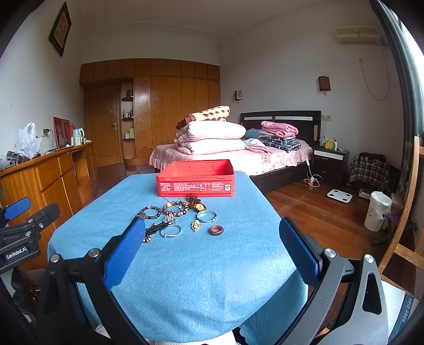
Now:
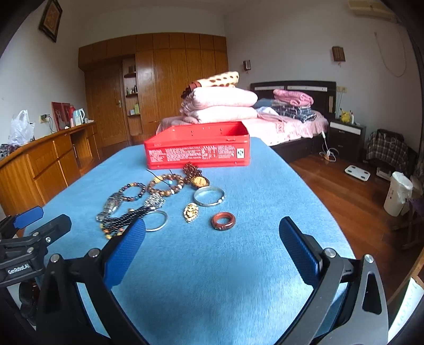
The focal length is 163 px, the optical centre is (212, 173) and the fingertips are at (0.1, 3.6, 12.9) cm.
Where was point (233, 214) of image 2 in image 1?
[222, 226]
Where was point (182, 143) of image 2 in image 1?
[186, 179]
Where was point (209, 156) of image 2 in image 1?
[205, 189]
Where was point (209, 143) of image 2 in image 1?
[205, 180]
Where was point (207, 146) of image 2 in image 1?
[204, 182]
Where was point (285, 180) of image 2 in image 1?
[258, 207]
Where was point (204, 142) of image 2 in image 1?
[202, 179]
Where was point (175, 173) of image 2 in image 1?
[181, 201]
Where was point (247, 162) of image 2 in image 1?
[232, 193]
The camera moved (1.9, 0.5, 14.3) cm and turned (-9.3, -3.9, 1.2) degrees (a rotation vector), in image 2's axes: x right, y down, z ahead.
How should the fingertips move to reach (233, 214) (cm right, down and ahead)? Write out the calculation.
Same point in image 1: (222, 226)
Lens distortion: too large to triangulate
Estimated depth ≈ 20.2 cm
Right of the camera = (x - centre x) × depth / focal length = (233 - 212) × 20.2 / 163 = 2.6 cm
Down from the camera = (y - centre y) × depth / focal length = (214 - 173) × 20.2 / 163 = 5.1 cm
Offset = (right, down, depth) - fingertips = (2.6, 5.1, 20.2) - (0.1, 3.6, 12.9) = (2.5, 1.5, 7.3) cm
Between the fingers? no
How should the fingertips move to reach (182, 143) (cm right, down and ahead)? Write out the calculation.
Same point in image 1: (186, 179)
Lens distortion: small
With the camera's turn undone = (186, 179) rotated by (9.3, 3.9, -1.2) degrees = (197, 153)
Disparity in x = 197 - 182 = 15 px
Pixels from centre = 197 - 212 = -15 px
Depth = (focal length × move right - pixels from centre × move ahead) / disparity = (163 × 1.9 - (-15) × 14.3) / 15 = (309.7 - (-214.5)) / 15 = 524.2 / 15 = 34.9 cm
Right of the camera ≈ -6.4 cm
Down from the camera ≈ -6.6 cm
Offset = (right, down, depth) - fingertips = (-6.4, -6.6, 34.9) - (0.1, 3.6, 12.9) = (-6.5, -10.2, 22.0) cm
Between the fingers? no
